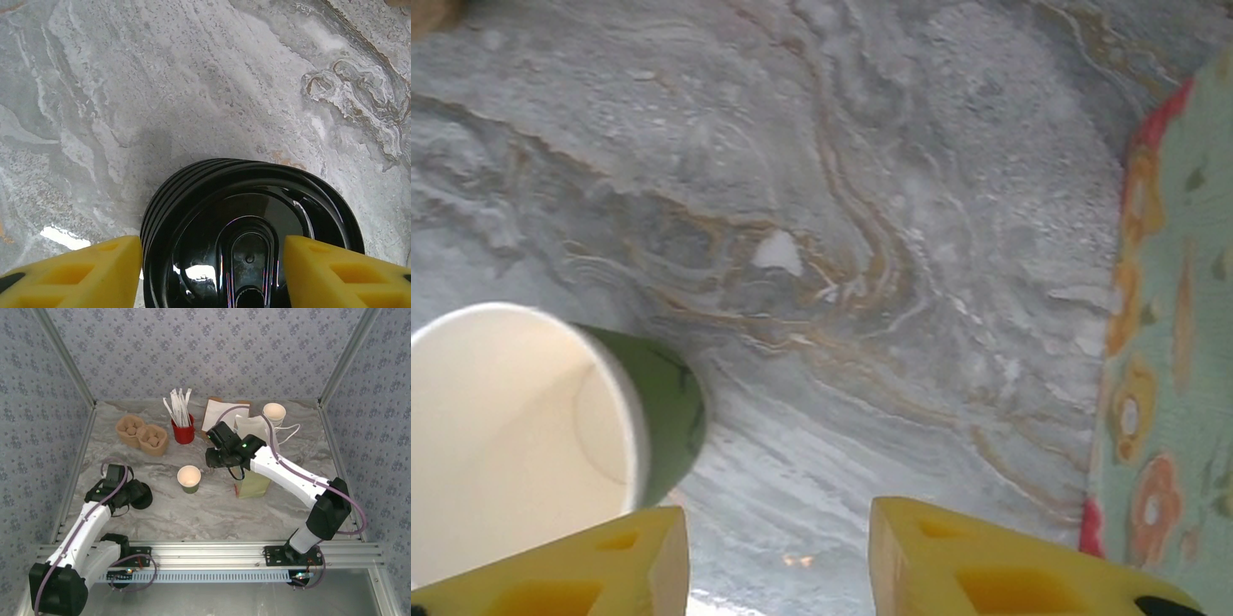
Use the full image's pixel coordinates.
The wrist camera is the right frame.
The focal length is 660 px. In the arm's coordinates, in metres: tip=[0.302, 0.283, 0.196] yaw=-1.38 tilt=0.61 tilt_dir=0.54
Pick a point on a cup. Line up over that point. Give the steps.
Cup: at (499, 443)
Going straight down, the gripper lands at: (878, 423)
Error right in the image ≈ -0.135 m
Error up in the image ≈ -0.003 m
Image right, in the arm's axes = (cos(yaw), sin(yaw)) = (cos(-1.38), sin(-1.38)) = (0.190, -0.982)
Image up, in the arm's axes = (-sin(yaw), cos(yaw)) = (0.982, 0.190)
Move = error right · image right + error up · image up = -0.135 · (0.190, -0.982) + (-0.003) · (0.982, 0.190) = (-0.029, 0.132) m
New position = tip + move = (0.302, 0.283) + (-0.029, 0.132) = (0.273, 0.415) m
Distance to move = √((-0.029)² + 0.132²) = 0.135 m
Lined up before moving (within 0.02 m)? 0.135 ≥ 0.02, so no
